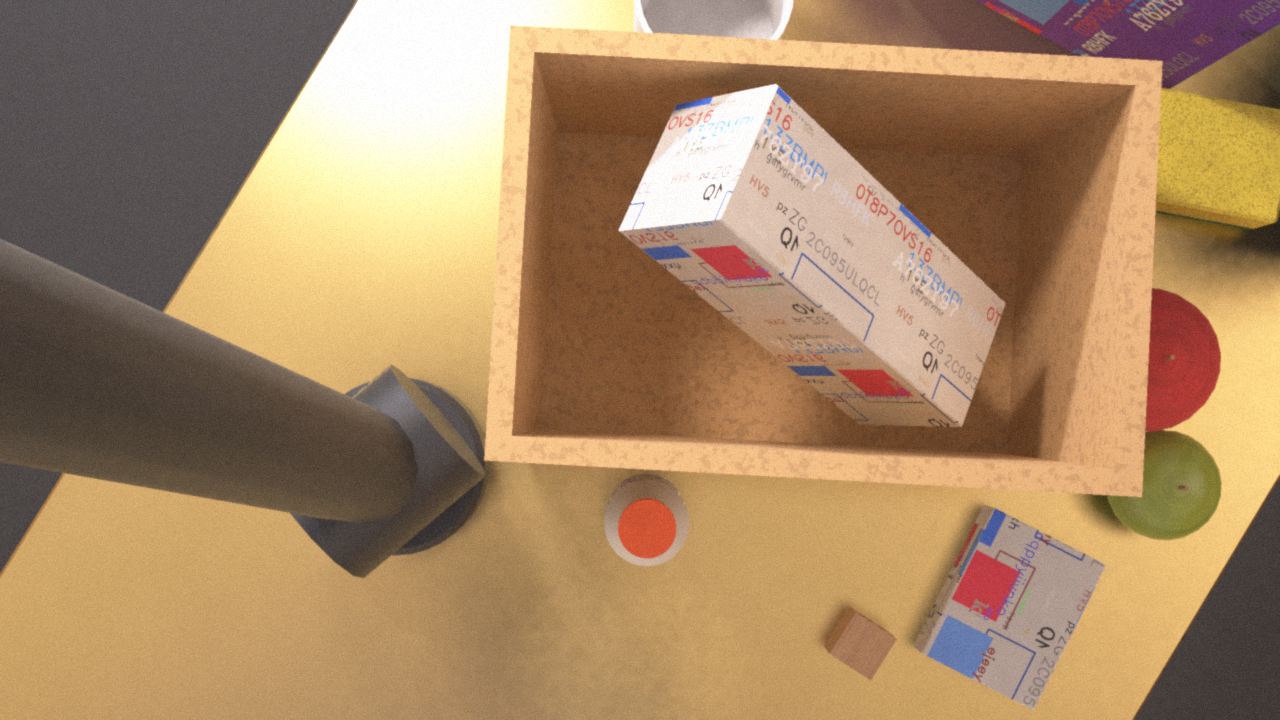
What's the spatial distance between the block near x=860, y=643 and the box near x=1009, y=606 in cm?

8.8 cm

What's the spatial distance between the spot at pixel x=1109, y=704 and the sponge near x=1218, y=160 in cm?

32.4 cm

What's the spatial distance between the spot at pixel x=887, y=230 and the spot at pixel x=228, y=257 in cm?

40.9 cm

